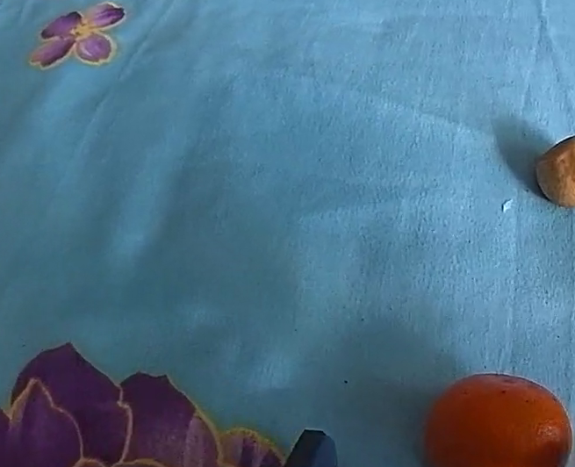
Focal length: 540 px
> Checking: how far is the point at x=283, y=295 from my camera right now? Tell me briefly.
The depth is 6 inches.
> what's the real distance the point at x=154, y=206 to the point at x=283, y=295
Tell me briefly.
My estimate is 2 inches.
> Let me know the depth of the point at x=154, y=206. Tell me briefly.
Depth: 7 inches.
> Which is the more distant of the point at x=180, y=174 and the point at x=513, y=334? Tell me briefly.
The point at x=180, y=174 lies farther out.
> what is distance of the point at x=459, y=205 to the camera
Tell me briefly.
7 inches, roughly.
